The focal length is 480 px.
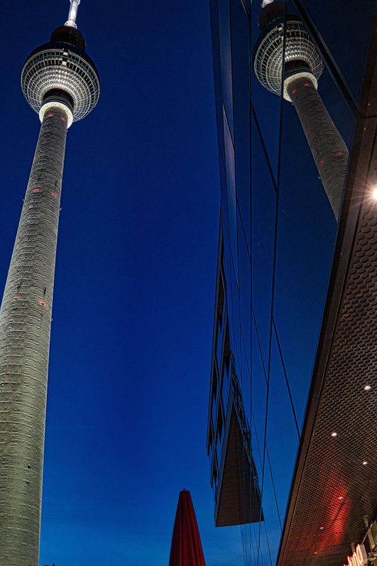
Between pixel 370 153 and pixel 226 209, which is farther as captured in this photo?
pixel 226 209

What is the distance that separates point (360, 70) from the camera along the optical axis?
339 centimetres

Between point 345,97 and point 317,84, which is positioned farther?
point 317,84

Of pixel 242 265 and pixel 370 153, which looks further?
pixel 242 265

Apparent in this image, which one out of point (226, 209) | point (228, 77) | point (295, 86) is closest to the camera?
point (295, 86)

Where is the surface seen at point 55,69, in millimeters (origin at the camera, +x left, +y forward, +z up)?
(14158, 53077, 22705)

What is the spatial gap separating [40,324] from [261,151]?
25782mm

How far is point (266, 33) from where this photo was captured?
722 centimetres

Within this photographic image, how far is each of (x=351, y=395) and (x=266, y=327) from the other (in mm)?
3247

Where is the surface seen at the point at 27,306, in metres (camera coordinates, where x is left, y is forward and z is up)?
(10.38, 31.24, -1.55)

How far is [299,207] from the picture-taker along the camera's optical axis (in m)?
6.00

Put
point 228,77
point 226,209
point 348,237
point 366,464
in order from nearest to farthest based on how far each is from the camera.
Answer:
point 348,237
point 366,464
point 228,77
point 226,209

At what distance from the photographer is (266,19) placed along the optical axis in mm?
6642

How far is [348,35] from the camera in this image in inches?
141

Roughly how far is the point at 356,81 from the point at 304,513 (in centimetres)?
979

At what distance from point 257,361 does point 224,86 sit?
7507mm

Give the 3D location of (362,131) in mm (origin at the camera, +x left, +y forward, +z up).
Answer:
(-1304, 3582, 1132)

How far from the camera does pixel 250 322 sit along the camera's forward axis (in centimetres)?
1264

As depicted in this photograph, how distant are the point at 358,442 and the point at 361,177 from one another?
570 cm

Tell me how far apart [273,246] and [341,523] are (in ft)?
25.8

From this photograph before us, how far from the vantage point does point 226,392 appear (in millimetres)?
24437

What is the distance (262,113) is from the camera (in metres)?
7.75

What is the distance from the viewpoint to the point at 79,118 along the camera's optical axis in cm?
5884
